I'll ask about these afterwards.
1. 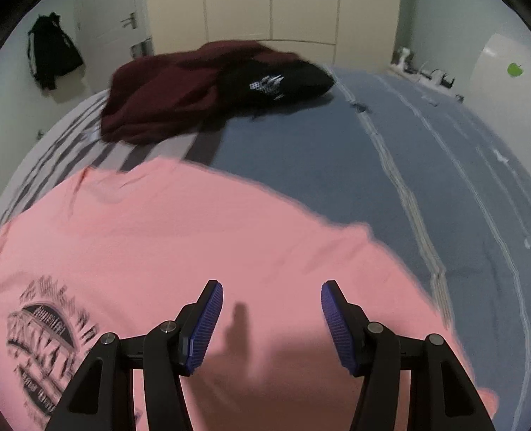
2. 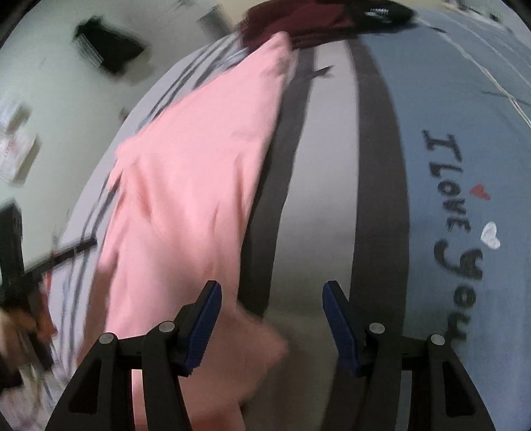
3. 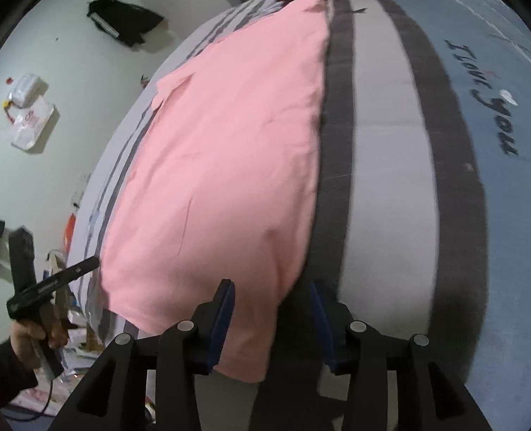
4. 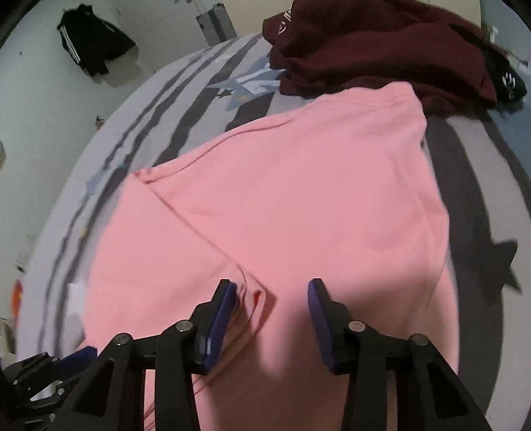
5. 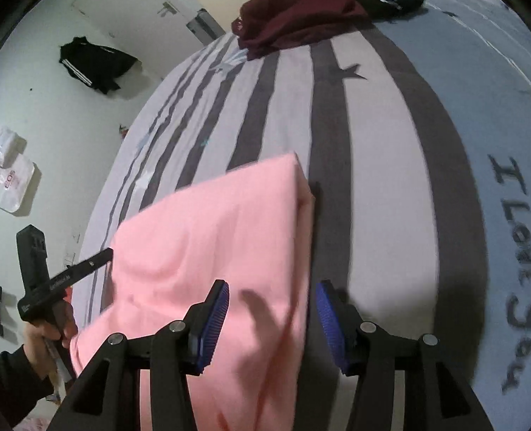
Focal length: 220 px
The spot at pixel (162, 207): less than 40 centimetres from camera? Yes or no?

yes

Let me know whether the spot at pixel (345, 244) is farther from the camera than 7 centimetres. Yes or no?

yes

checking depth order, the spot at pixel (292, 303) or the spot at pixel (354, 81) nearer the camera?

the spot at pixel (292, 303)

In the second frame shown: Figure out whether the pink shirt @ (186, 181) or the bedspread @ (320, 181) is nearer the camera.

the bedspread

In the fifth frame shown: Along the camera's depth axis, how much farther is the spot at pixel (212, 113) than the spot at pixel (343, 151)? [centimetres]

17.3 centimetres

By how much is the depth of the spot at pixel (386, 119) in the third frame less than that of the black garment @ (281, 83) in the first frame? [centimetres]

16.3 centimetres

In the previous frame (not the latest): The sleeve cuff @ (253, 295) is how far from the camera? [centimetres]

12.0 centimetres

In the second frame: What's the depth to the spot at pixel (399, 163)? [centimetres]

16.0 centimetres

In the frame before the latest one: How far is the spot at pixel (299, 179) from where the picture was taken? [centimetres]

16.1 centimetres

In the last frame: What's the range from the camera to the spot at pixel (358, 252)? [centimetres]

15.3 centimetres

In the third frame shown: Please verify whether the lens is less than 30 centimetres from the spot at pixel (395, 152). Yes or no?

yes

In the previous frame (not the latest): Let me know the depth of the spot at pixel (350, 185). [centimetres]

14.3 centimetres

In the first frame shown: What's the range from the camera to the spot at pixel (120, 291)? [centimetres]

15.3 centimetres

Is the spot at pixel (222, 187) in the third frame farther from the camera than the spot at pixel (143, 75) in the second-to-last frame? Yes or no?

no

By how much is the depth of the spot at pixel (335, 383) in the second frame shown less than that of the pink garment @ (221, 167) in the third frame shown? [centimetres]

9.6 centimetres

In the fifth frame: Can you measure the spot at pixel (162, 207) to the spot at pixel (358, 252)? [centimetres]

20.0 centimetres

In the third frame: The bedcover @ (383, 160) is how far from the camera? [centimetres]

14.4 centimetres

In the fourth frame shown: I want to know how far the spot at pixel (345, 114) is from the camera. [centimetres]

18.3 centimetres

